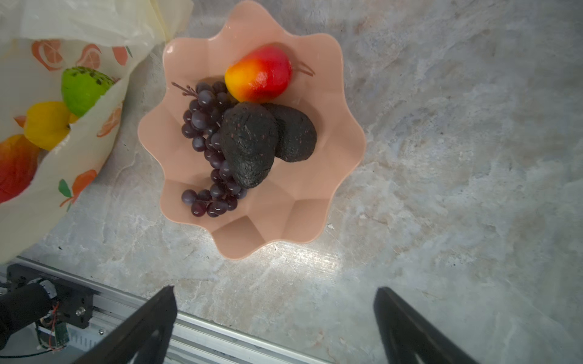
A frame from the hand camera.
Distance from camera: which is greater, the point at (206, 91) or the point at (348, 319)? point at (348, 319)
I want to know how far the point at (350, 73) is from the camera. I need it in cm. Roughly is fine. Just the number. 25
Which of these is closer to the viewer: the point at (436, 251) or the point at (158, 169)? point at (436, 251)
What is the true 3D distance from the point at (410, 170) to the point at (350, 73) in cm? Roughly is fine. Just the number. 14
What's the z-distance of the point at (410, 170) from the camera in cm? Roughly is fine. Just the number. 25
Depth estimate for the point at (324, 18), please. I need it in cm. Roughly is fine. Just the number. 26
